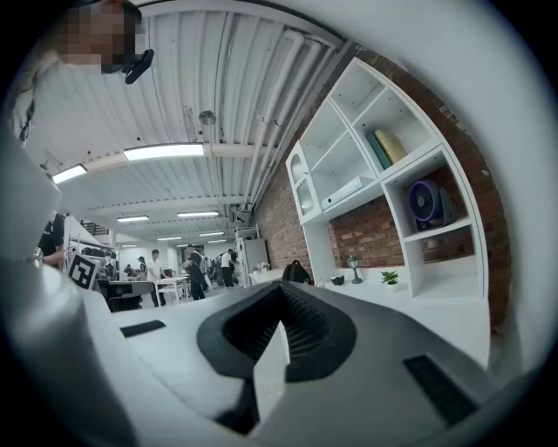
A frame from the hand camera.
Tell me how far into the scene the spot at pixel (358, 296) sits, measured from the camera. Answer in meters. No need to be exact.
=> About 0.6 m
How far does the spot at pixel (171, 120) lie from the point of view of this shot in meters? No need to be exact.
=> About 1.3 m
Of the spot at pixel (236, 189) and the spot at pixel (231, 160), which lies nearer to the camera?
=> The spot at pixel (231, 160)
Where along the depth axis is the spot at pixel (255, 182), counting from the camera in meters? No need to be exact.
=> About 3.0 m
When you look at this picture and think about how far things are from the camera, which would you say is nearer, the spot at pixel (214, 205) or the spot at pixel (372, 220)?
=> The spot at pixel (372, 220)
